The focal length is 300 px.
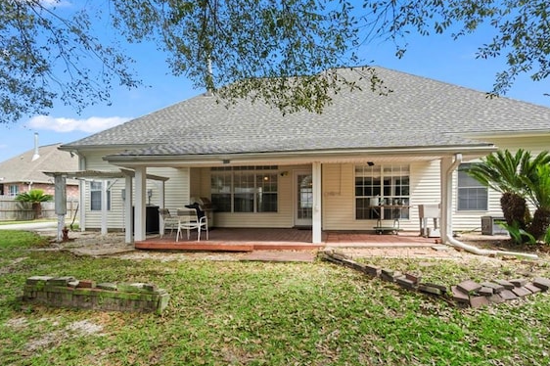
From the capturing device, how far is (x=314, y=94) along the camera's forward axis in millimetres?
5668

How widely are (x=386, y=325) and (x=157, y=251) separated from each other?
22.5 ft

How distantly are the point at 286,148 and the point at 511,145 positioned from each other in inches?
308

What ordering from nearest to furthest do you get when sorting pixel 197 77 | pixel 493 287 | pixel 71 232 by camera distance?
pixel 493 287, pixel 197 77, pixel 71 232

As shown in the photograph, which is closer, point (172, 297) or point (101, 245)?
point (172, 297)

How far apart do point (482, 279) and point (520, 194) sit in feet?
13.8

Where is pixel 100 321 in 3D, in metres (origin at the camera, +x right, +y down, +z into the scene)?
(-2.22, 1.76, 3.89)

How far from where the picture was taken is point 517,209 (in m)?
7.43

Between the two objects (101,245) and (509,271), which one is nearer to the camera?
(509,271)

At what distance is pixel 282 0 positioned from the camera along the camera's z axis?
15.3ft

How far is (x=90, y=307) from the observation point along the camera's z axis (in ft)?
13.9

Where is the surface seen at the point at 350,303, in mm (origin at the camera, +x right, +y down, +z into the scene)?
(1078, 1707, 4132)

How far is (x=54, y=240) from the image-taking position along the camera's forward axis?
1031cm

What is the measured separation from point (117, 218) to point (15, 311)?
843cm

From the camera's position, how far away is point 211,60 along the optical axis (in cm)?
575

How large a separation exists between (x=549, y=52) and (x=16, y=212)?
2669cm

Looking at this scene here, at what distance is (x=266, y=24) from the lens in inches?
199

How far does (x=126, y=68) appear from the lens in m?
6.60

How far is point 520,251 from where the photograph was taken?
22.8 feet

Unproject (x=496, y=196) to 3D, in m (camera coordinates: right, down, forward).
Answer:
(7.61, 0.45, 9.75)

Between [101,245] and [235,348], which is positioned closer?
[235,348]

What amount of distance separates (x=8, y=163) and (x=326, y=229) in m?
32.4

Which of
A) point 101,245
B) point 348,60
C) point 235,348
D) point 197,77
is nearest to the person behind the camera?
point 235,348
